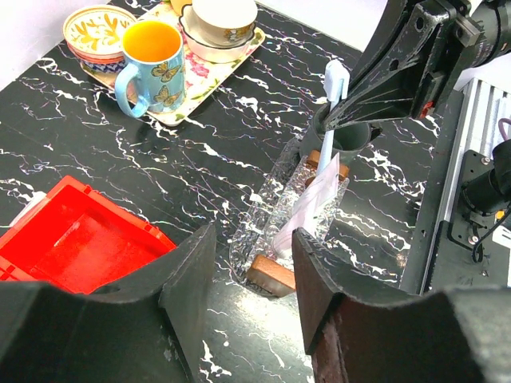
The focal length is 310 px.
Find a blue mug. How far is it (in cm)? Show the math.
Position in the image: (153, 49)
Endpoints: (150, 20), (150, 111)
Apparent span = 111 - 20 = 91 px
Real span ≈ 13.2 cm
Depth = focal length · real span / apparent span = 310 · 13.2 / 91 = 45.0 cm
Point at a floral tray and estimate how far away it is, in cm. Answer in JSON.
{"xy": [204, 77], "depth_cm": 56.7}
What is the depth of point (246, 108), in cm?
55.8
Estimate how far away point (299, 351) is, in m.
0.408
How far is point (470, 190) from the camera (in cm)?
52.3
